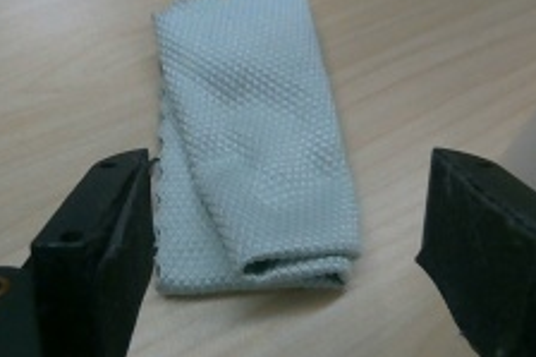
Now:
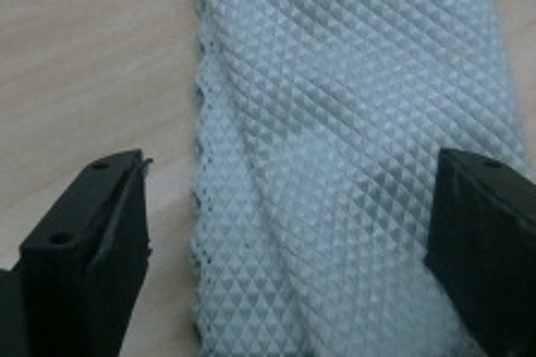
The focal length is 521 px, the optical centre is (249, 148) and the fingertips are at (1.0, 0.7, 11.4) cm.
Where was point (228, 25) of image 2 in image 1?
[180, 99]
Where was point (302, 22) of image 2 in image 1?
[222, 99]
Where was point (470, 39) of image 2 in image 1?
[314, 105]
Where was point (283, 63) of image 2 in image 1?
[212, 121]
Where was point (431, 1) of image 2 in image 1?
[293, 86]
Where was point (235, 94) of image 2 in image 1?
[184, 137]
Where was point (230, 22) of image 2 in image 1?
[181, 98]
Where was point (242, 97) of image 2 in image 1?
[189, 137]
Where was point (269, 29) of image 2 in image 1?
[204, 102]
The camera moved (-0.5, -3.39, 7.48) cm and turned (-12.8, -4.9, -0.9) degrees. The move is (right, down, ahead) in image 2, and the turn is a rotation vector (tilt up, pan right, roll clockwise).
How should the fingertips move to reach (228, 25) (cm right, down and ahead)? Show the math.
In image 1: (180, 99)
Lens distortion: small
With the camera's turn undone = (180, 99) rotated by (12.8, 4.9, 0.9) degrees = (225, -23)
Disparity in y = -23 - 25 = -48 px
Pixels from centre = -23 - 148 = -171 px
Depth = (focal length · move down - pixels from centre · move ahead) / disparity = (521 · (-3.39) - (-171) · 7.48) / (-48) = (-1766.19 - (-1279.08)) / (-48) = -487.11 / (-48) = 10.1 cm
Right of the camera = (x - centre x) · depth / focal length = (228 - 249) · 10.1 / 521 = -0.4 cm
Down from the camera = (y - centre y) · depth / focal length = (25 - 148) · 10.1 / 521 = -2.4 cm
Offset = (right, down, depth) - fingertips = (-0.4, -2.4, 10.1) - (1.0, 0.7, 11.4) = (-1.4, -3.1, -1.3) cm
Between the fingers? no
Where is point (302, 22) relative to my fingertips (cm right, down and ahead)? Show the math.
In image 1: (222, 99)
Lens distortion: small
With the camera's turn undone = (222, 99) rotated by (12.8, 4.9, 0.9) degrees = (268, -23)
Disparity in y = -23 - 22 = -45 px
Pixels from centre = -23 - 148 = -171 px
Depth = (focal length · move down - pixels from centre · move ahead) / disparity = (521 · (-3.39) - (-171) · 7.48) / (-45) = (-1766.19 - (-1279.08)) / (-45) = -487.11 / (-45) = 10.8 cm
Right of the camera = (x - centre x) · depth / focal length = (302 - 249) · 10.8 / 521 = 1.1 cm
Down from the camera = (y - centre y) · depth / focal length = (22 - 148) · 10.8 / 521 = -2.6 cm
Offset = (right, down, depth) - fingertips = (1.1, -2.6, 10.8) - (1.0, 0.7, 11.4) = (0.1, -3.3, -0.6) cm
Between the fingers? no
